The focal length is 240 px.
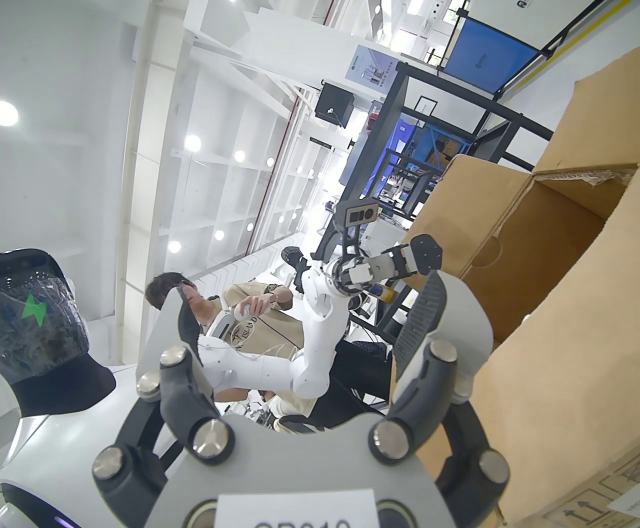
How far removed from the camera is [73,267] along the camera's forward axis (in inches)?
128.16

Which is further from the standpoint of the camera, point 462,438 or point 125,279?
point 125,279

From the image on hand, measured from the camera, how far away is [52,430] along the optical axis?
12.72 inches

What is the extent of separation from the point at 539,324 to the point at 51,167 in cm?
427.3

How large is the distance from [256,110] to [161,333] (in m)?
5.073

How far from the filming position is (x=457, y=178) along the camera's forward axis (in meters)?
0.369

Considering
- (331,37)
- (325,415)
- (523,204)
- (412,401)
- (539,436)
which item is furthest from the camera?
(331,37)

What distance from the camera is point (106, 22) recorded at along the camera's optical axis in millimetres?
2320

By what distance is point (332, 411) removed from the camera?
0.898 meters

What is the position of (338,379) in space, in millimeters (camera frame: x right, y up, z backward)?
(108, -482, -1002)

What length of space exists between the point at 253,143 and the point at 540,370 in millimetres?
5167

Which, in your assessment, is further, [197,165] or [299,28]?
[197,165]

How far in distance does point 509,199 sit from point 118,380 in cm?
69.6

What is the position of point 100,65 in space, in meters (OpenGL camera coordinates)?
(-2.462, 2.334, -2.527)

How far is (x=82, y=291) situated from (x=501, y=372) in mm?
4880

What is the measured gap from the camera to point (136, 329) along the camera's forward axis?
4009mm

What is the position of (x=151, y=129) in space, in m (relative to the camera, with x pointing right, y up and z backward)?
(-2.087, 1.754, -3.027)

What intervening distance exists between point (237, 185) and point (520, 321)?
503.6 cm

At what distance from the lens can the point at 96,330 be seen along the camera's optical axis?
3.742 meters

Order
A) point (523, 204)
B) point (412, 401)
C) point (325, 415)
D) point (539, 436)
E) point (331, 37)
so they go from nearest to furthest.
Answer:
point (412, 401) → point (539, 436) → point (523, 204) → point (325, 415) → point (331, 37)

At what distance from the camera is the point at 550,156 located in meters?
0.266

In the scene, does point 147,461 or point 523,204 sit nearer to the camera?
point 147,461

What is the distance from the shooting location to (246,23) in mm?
2883
